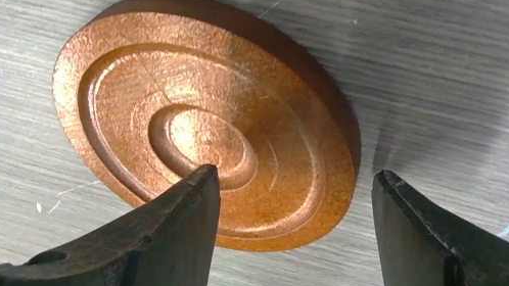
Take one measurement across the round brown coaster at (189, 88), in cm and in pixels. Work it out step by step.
Physical span ≈ 10.3 cm
Opposite edges: (61, 50), (354, 184)
Span in the image = √((354 − 61)² + (184 − 50)²) = 322 px
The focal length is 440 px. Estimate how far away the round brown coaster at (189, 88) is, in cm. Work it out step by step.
Depth = focal length × physical span ÷ span in the image = 440 × 10.3 ÷ 322 = 14.1 cm
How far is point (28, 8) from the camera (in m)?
0.145
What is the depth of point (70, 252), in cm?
7.7
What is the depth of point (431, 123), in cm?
13.6
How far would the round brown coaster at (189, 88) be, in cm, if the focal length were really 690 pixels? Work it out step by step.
Depth = focal length × physical span ÷ span in the image = 690 × 10.3 ÷ 322 = 22.1 cm
